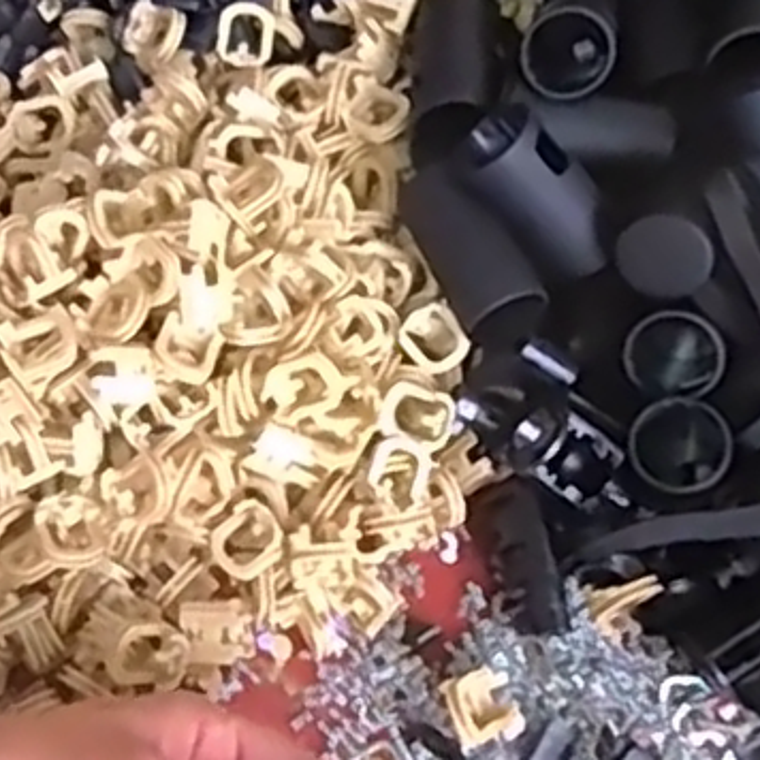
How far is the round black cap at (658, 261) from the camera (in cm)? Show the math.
Edge pixels: (615, 255), (714, 255)
True size ≈ 3.3 cm
Apparent size = 714 − 615 = 99 px
Focal length ≈ 1190 px
Distance from the camera = focal length × true size / apparent size = 1190 × 3.3 / 99 = 39.7 cm
